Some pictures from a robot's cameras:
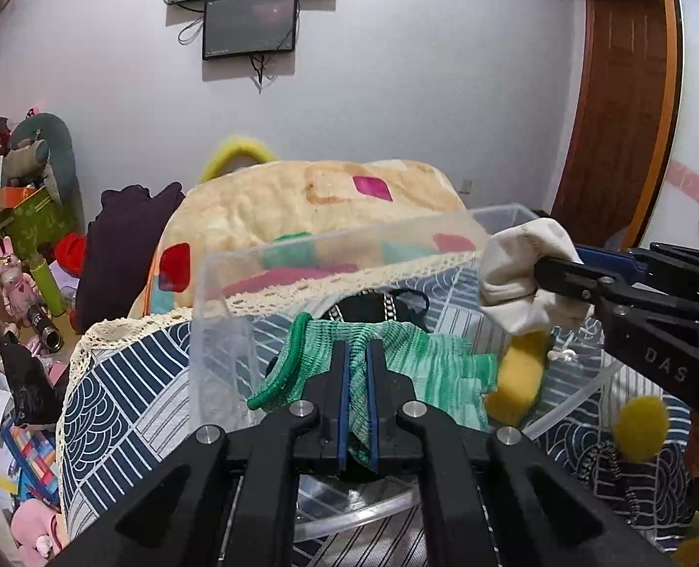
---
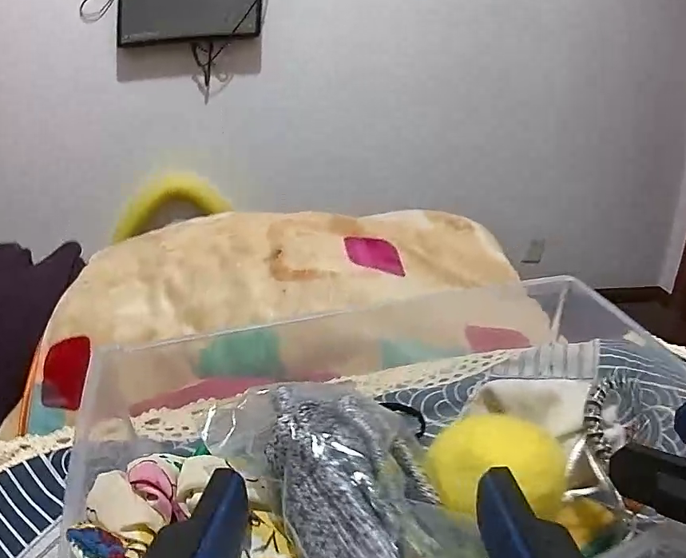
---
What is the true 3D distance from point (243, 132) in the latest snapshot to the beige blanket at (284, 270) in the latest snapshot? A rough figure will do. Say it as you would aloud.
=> eighty-eight centimetres
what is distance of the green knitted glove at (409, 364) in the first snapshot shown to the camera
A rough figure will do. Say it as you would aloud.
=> thirteen centimetres
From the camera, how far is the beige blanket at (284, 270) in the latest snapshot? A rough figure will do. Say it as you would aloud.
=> sixty-five centimetres
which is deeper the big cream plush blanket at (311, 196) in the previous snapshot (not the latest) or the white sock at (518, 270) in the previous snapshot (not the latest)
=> the big cream plush blanket
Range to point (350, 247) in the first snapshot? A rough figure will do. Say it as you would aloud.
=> twenty centimetres
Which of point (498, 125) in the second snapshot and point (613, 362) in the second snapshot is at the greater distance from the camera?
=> point (498, 125) in the second snapshot
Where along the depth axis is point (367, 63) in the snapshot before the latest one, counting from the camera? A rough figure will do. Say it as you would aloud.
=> one hundred fourteen centimetres
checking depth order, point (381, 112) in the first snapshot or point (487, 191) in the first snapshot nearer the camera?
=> point (381, 112) in the first snapshot
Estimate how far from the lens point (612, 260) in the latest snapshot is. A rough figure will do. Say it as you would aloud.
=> one hundred ninety-six centimetres
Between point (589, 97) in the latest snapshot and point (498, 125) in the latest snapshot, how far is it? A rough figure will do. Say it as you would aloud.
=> forty-three centimetres
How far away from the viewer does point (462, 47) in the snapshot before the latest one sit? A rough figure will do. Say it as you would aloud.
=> one hundred fifteen centimetres
